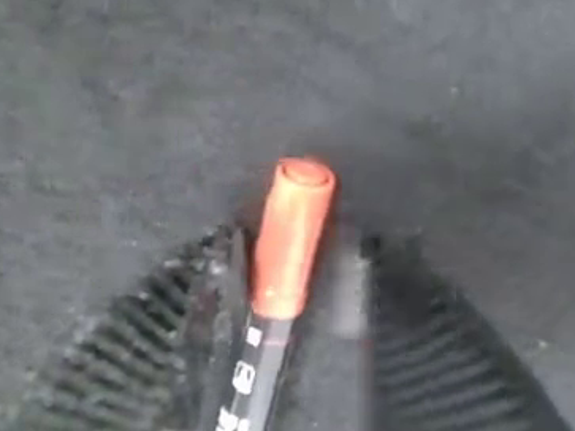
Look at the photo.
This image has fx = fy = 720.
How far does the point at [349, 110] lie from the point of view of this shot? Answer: Close to 10.7 cm.
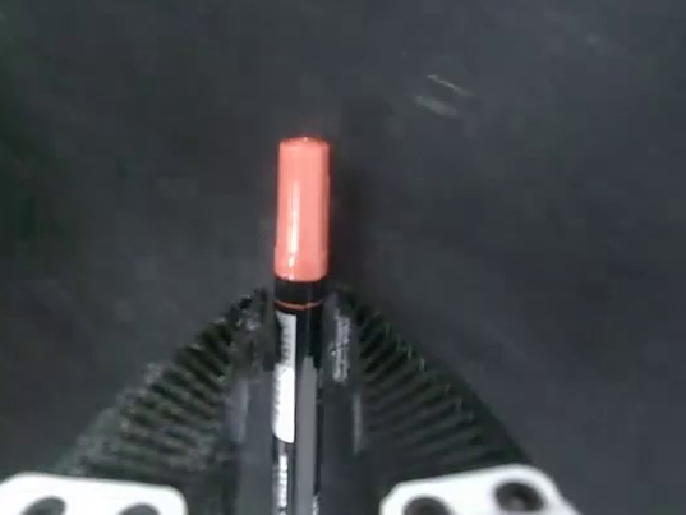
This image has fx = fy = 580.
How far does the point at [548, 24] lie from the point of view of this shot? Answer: Close to 11.5 cm.
